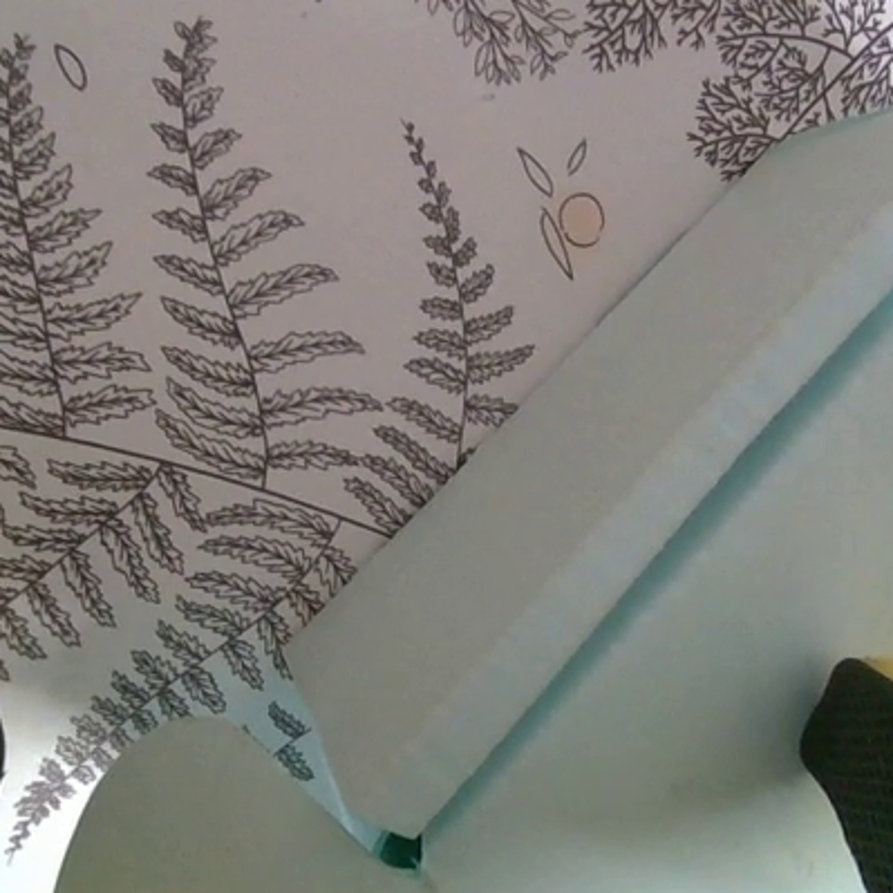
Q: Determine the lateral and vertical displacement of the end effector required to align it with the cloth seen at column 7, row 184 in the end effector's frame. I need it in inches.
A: Left: 1.8in, up: 2.0in.
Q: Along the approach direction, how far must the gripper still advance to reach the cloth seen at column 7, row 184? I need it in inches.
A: 1.1in.
